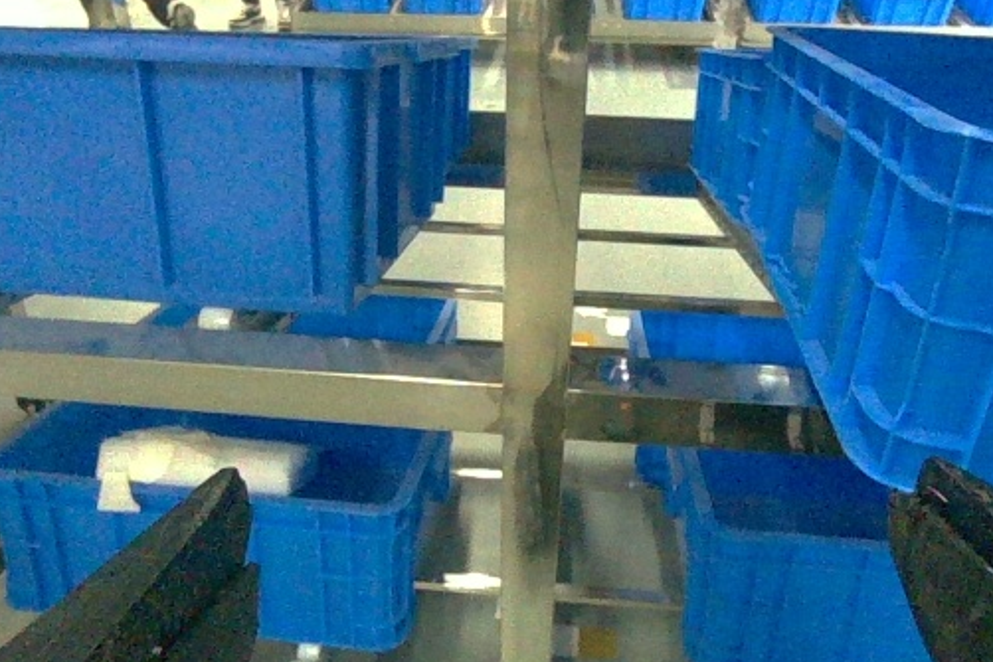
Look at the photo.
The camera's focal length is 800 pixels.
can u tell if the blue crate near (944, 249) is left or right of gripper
Hmm, right.
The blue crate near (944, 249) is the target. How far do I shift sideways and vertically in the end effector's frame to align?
Shift 16.5 cm right and 7.6 cm down.
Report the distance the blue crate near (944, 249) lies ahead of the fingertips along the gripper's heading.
The blue crate near (944, 249) is 21.0 cm ahead.
